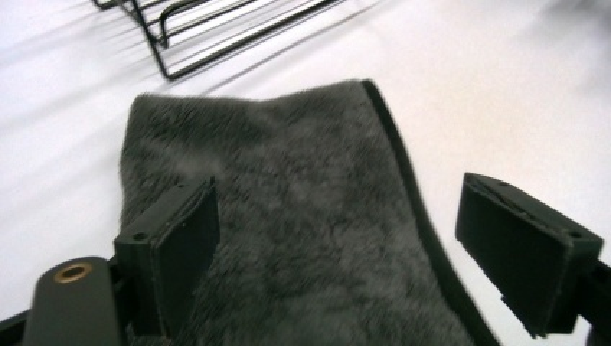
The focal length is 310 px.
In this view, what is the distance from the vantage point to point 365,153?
17.4cm

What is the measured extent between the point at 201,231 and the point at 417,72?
221mm

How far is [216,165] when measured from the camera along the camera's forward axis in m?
0.163

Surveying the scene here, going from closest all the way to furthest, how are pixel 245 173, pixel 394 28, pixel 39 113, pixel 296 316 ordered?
pixel 296 316, pixel 245 173, pixel 39 113, pixel 394 28

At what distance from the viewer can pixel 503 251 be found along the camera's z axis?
0.079 m

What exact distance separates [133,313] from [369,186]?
12.3 centimetres

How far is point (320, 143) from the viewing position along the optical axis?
177mm

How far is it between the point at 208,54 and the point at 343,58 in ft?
0.346

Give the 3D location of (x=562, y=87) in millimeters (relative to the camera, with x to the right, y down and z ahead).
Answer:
(209, -70, 253)

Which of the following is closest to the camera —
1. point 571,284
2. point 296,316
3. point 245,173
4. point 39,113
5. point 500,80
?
point 571,284

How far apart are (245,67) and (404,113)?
12.2 centimetres

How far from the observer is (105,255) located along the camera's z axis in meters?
0.156

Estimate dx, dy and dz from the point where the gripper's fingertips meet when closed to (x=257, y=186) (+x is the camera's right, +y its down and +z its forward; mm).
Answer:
(-34, -1, 44)

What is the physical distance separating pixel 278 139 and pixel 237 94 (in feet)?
0.216

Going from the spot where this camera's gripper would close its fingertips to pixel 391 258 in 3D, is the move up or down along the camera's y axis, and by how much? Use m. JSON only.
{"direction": "down", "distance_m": 0.033}

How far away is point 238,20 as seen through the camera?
0.862 ft

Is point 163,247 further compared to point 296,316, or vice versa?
point 296,316

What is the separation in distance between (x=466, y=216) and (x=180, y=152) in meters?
0.136

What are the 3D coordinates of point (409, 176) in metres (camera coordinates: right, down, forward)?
(0.057, 0.002, 0.172)

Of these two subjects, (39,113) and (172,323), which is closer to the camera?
(172,323)

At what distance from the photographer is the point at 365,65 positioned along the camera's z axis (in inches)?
9.72

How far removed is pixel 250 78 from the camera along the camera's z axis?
23.0cm

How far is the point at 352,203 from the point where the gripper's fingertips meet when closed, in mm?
48

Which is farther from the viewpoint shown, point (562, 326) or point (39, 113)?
point (39, 113)

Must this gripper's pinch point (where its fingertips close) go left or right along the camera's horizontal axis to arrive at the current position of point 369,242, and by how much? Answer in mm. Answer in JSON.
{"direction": "right", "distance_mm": 21}

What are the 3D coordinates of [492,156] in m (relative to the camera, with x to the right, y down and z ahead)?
(0.126, -0.011, 0.210)

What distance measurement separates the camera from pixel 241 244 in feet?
0.464
